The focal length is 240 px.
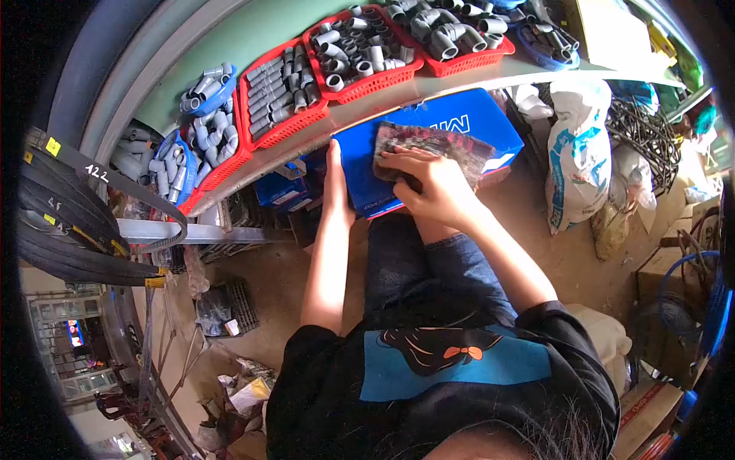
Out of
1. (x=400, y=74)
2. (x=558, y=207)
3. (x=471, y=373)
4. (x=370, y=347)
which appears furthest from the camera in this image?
(x=558, y=207)

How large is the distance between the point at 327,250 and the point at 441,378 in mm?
240

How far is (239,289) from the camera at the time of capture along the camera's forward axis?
43.82 inches

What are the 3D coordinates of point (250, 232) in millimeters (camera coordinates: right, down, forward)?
(-396, 7, 648)

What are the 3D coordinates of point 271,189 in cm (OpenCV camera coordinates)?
(-33.9, -12.7, 68.4)

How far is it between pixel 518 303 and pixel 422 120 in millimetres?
324

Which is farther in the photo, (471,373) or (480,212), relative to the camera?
(480,212)

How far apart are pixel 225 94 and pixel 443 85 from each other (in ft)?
1.68

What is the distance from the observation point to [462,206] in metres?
0.27

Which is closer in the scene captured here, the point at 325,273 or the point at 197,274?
the point at 325,273

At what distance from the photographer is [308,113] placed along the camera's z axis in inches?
15.99

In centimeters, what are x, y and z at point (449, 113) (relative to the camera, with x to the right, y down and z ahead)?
(11.5, -19.1, 34.2)

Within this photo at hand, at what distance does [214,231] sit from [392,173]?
48.5cm

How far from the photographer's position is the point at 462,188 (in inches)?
11.08

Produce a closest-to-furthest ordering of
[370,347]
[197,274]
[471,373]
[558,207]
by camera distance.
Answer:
[471,373] < [370,347] < [558,207] < [197,274]

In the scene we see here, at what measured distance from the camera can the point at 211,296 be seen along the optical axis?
1.02 m

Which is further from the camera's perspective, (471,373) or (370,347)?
(370,347)

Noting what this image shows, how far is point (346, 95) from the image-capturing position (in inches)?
15.57

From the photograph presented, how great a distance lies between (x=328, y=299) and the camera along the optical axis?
369 millimetres

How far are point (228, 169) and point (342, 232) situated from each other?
35.3 cm

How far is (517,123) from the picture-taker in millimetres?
826

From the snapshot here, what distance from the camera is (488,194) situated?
3.386 feet

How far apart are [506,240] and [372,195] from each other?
0.20 metres
